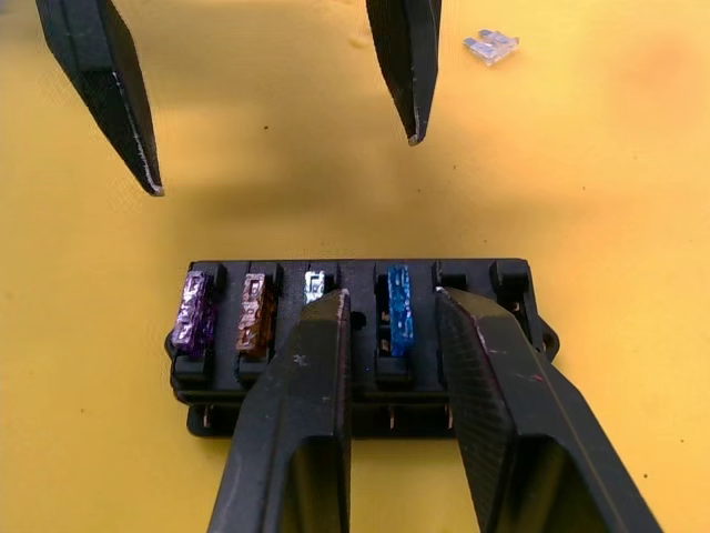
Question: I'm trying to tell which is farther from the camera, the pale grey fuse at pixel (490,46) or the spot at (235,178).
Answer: the pale grey fuse at pixel (490,46)

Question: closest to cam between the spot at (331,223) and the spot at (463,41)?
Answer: the spot at (331,223)

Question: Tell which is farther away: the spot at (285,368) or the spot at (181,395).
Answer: the spot at (181,395)

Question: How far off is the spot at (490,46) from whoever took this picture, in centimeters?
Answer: about 20.0cm

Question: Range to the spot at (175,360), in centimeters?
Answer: about 10.9cm

